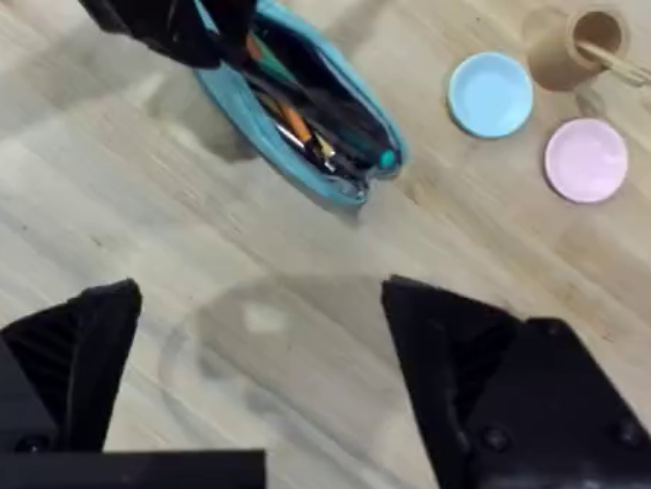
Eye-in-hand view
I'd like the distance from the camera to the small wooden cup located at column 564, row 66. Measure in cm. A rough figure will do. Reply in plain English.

The range from the camera to the small wooden cup located at column 564, row 66 is 47 cm.

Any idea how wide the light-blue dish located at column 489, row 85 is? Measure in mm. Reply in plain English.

To fit around the light-blue dish located at column 489, row 85, the fingers should spread 79 mm.

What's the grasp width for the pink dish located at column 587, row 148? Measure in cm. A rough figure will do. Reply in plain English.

The span of the pink dish located at column 587, row 148 from edge to edge is 8 cm.

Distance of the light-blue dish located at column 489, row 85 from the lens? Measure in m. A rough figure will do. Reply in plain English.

Looking through the camera, the light-blue dish located at column 489, row 85 is about 0.50 m away.

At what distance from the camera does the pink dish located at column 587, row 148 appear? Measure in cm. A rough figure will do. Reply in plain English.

The pink dish located at column 587, row 148 sits 51 cm from the camera.

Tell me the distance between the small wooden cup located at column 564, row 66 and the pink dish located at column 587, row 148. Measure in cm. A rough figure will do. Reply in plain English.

The small wooden cup located at column 564, row 66 and the pink dish located at column 587, row 148 sit about 9 cm from each other.

